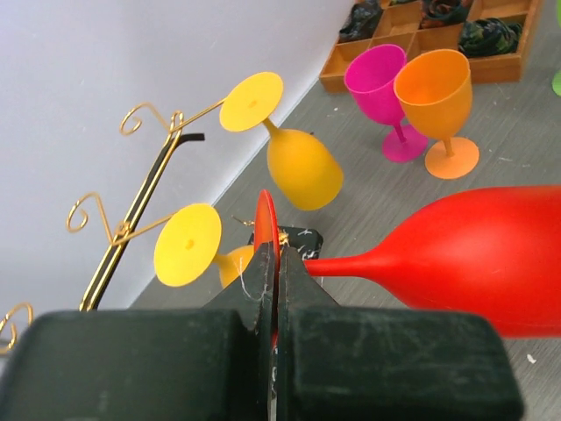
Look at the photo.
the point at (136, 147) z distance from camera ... 63 centimeters
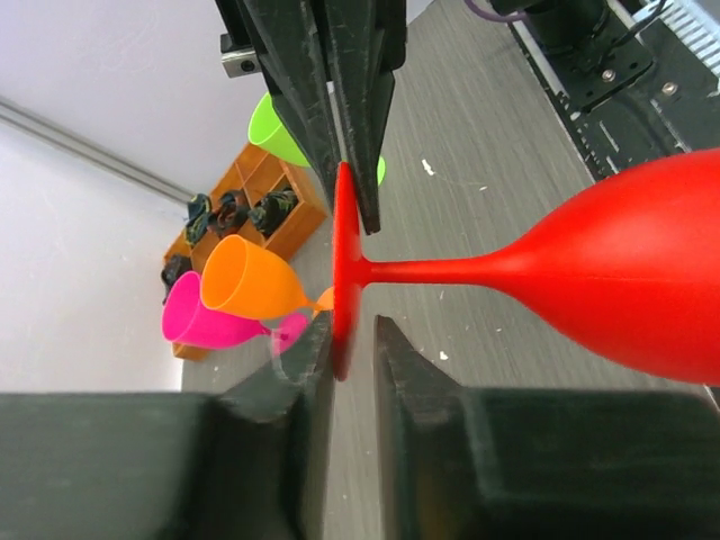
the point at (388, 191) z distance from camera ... 57 centimeters
